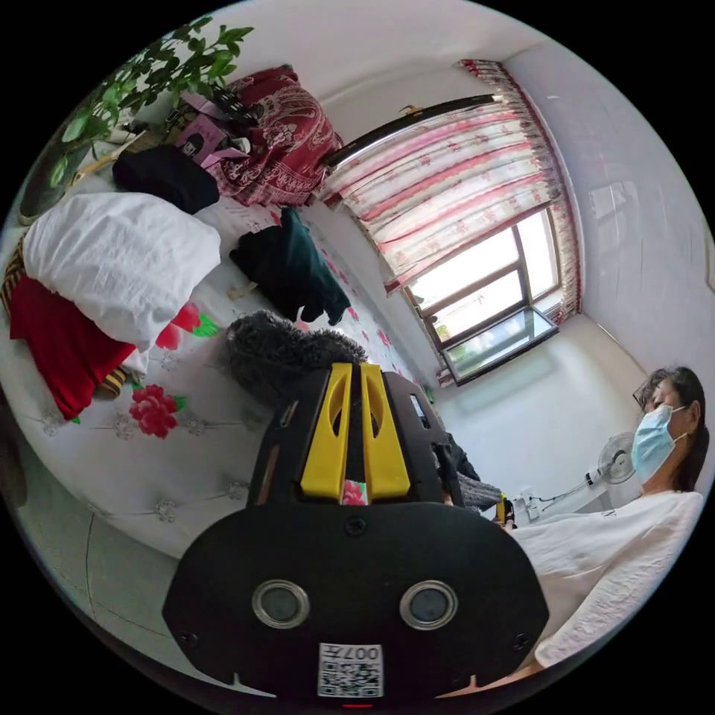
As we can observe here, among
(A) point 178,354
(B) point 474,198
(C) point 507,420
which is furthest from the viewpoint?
(C) point 507,420

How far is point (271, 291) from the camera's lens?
70.6 cm

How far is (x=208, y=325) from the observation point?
46.4cm

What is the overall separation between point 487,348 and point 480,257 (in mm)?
1366

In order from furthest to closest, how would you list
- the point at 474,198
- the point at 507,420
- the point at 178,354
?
the point at 507,420 > the point at 474,198 > the point at 178,354

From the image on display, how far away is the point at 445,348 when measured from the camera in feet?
10.196

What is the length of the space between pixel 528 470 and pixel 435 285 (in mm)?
2634

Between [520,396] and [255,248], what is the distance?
10.465 feet

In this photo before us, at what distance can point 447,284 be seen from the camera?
2.516 m

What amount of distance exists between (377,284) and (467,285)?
4.153 feet

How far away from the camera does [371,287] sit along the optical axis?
7.606ft

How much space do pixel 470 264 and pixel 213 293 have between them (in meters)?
2.783

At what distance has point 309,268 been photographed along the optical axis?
67.6cm

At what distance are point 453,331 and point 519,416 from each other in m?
1.582

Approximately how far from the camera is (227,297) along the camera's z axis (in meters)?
0.564

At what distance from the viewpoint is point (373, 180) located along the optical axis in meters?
1.499

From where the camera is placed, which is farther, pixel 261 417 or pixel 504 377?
pixel 504 377

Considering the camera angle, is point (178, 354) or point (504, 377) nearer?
point (178, 354)

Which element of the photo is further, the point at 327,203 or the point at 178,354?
the point at 327,203

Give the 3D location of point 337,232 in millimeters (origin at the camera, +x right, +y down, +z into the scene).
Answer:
(-255, -1359, 1927)

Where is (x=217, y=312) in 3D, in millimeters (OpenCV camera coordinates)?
(-413, -144, 508)

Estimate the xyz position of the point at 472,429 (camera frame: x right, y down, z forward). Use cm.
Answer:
(154.6, 92.9, 258.7)

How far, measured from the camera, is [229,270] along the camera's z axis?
2.011ft
